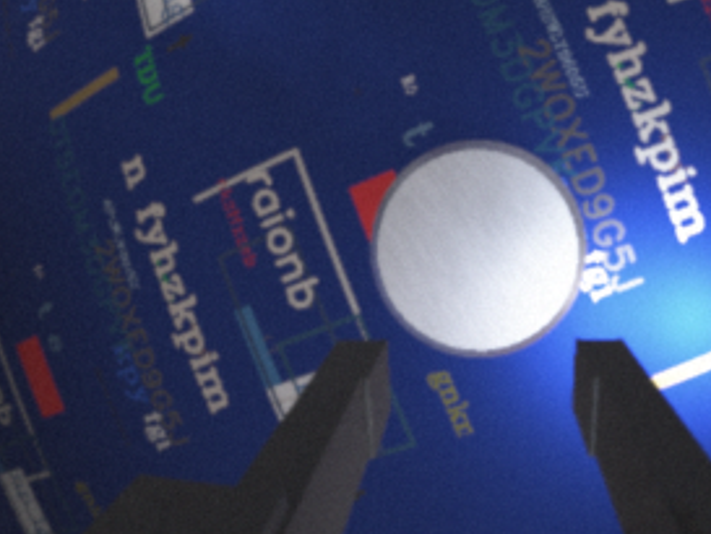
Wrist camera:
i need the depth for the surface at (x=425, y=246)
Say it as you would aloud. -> Twenty-four centimetres
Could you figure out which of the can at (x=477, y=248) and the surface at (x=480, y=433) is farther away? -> The surface at (x=480, y=433)
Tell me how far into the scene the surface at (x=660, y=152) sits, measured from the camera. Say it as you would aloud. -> Twenty-four centimetres
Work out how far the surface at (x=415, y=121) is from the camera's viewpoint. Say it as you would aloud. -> Twenty-seven centimetres
